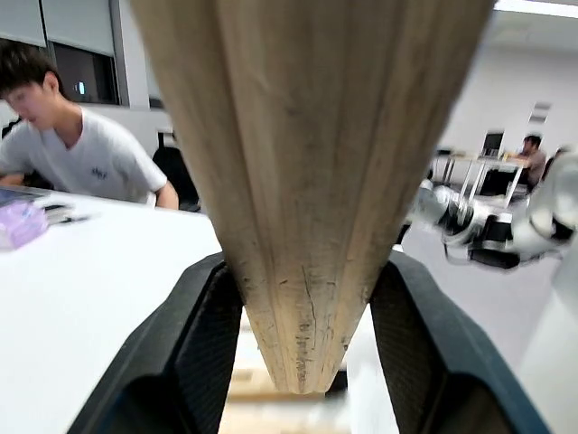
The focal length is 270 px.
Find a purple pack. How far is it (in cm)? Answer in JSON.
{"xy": [23, 221], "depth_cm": 57.2}
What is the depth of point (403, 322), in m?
0.06
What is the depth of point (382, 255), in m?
0.07
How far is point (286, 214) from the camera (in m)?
0.06
